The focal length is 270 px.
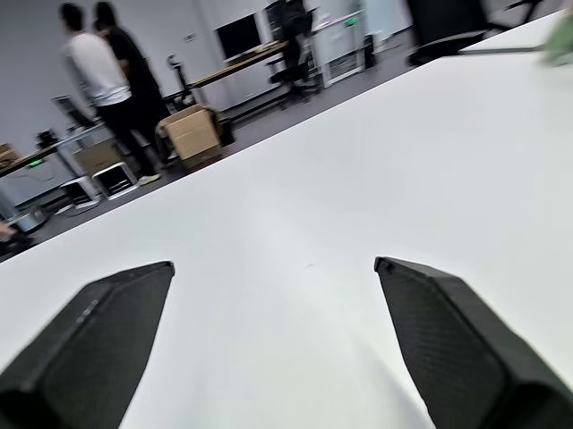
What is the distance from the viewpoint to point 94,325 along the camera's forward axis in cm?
6.0

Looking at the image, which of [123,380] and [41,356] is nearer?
[41,356]

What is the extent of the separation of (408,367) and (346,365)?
0.071 m

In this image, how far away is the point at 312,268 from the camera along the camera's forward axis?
200 millimetres

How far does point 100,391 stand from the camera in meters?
0.060

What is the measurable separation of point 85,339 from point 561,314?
7.22 inches

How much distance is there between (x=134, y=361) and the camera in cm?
7.5

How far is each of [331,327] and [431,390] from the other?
88 mm

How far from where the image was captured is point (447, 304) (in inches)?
2.44

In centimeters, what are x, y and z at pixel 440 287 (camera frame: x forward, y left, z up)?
(6.6, -3.8, -1.3)

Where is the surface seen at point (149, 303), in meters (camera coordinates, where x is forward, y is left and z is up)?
(0.085, 0.042, -0.022)

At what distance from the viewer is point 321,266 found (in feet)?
0.652

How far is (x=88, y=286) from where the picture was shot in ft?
0.226

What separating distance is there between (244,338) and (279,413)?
2.00 inches

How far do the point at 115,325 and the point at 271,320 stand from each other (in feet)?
0.384

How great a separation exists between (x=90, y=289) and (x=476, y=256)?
0.626 feet

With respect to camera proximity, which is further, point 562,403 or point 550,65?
point 550,65

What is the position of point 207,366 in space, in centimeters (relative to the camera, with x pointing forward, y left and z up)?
(16.1, 4.6, -7.9)

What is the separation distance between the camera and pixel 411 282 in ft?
0.256

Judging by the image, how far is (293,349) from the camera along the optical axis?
15.3cm

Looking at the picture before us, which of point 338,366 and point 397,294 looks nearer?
point 397,294

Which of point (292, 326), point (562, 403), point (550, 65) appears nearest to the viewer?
point (562, 403)

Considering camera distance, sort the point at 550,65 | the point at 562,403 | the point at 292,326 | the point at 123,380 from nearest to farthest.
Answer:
1. the point at 562,403
2. the point at 123,380
3. the point at 292,326
4. the point at 550,65
